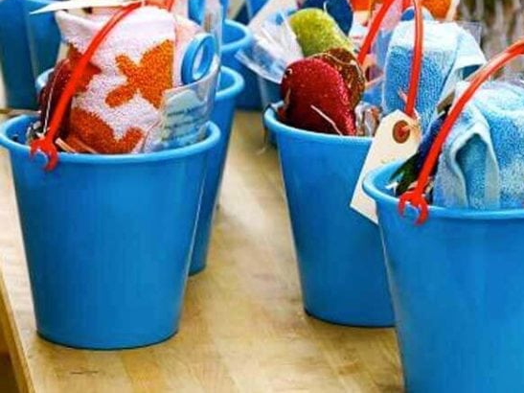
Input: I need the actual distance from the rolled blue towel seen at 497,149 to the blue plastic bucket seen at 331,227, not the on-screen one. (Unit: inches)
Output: Just about 10.9 inches.
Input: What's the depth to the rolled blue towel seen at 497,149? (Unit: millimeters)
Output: It's roughly 1926 millimeters from the lens.
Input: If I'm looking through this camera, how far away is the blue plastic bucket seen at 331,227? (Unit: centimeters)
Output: Roughly 216.2 centimeters from the viewpoint.
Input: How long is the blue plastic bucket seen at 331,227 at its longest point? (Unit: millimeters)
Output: around 197 millimeters
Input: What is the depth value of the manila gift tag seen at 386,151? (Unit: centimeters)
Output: It's roughly 207.3 centimeters from the lens.
